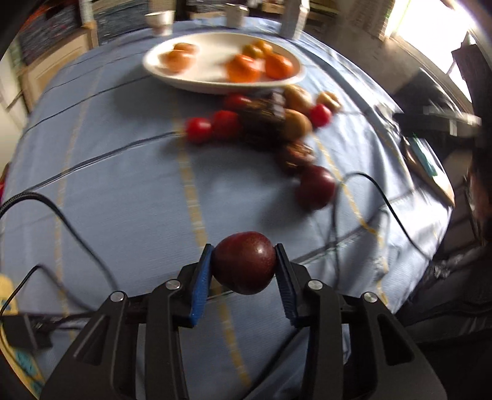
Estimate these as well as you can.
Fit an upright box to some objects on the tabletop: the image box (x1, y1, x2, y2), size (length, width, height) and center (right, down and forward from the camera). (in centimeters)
- red tomato: [186, 118, 212, 144], [2.3, 2.2, 2.2], [-4.7, -6.7, 17.9] cm
- red tomato: [212, 110, 241, 140], [2.7, 2.6, 2.5], [-2.1, -7.4, 18.4] cm

